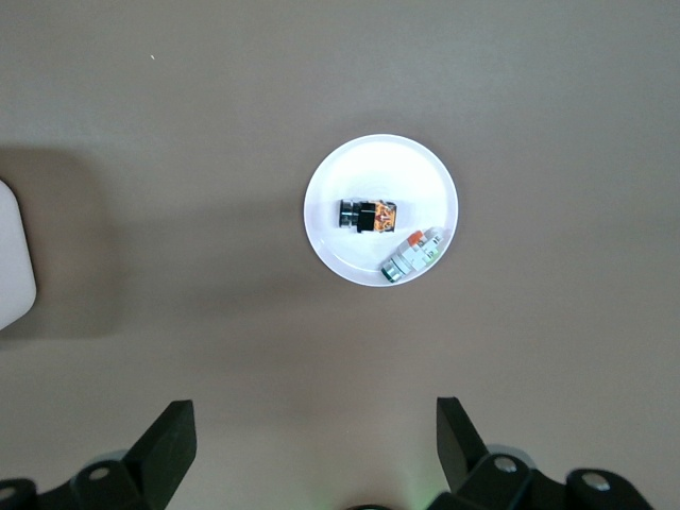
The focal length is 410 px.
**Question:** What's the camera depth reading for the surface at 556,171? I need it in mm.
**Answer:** 493 mm

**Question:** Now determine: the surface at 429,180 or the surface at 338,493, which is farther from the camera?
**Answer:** the surface at 338,493

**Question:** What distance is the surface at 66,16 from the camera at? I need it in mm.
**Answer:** 461 mm

